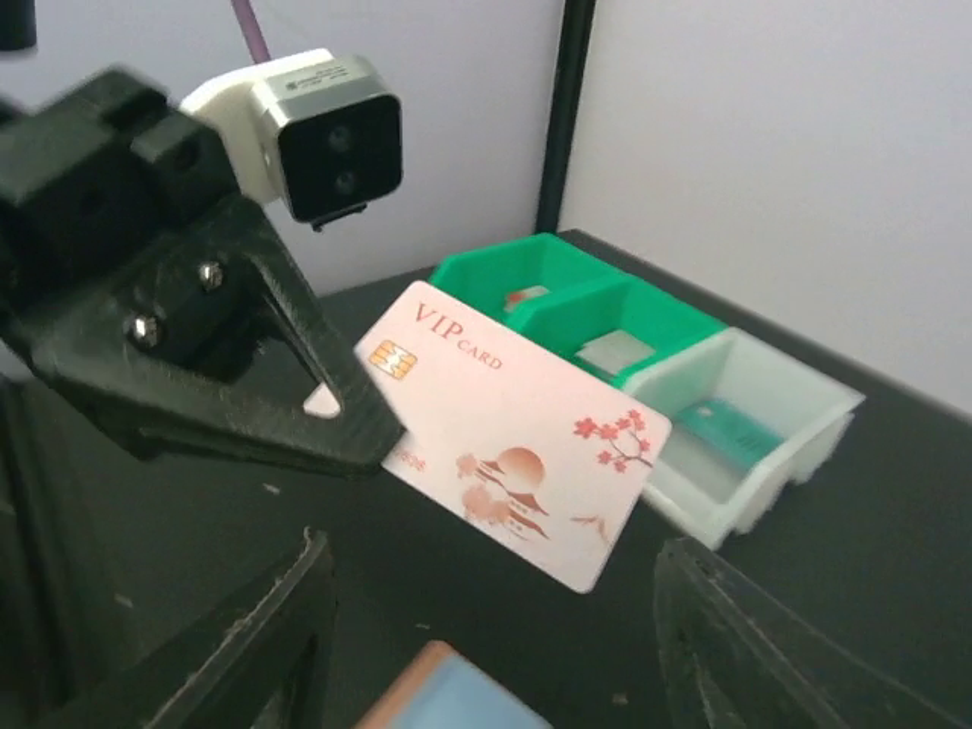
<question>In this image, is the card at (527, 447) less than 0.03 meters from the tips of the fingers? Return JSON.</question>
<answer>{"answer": false}</answer>
